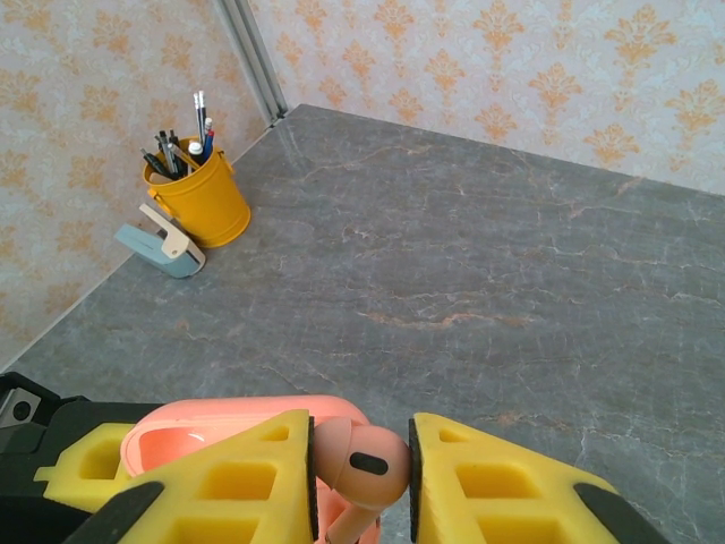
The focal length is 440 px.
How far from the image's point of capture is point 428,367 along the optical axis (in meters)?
0.430

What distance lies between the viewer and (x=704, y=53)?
1.329ft

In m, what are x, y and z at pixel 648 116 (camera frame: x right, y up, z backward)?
(0.302, 0.163, -0.470)

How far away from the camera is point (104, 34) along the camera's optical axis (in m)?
0.578

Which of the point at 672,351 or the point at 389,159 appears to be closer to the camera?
the point at 672,351

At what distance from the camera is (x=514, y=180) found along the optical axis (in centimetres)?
56.3

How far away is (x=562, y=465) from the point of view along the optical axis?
0.227ft

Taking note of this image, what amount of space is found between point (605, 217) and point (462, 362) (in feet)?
0.795

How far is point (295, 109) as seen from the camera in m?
0.790

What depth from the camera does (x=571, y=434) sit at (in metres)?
0.366

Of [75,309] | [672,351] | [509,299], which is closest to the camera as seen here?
[672,351]

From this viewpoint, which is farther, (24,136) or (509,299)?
(24,136)

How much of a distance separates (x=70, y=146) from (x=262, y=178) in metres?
0.256

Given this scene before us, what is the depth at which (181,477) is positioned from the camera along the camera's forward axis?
6.5 cm

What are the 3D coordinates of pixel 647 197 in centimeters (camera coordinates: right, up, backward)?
(32.1, 8.1, -50.2)

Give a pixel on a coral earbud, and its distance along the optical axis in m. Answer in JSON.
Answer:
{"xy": [360, 465], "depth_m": 0.085}

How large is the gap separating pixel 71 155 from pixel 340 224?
379 millimetres

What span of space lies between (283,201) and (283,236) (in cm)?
7.0
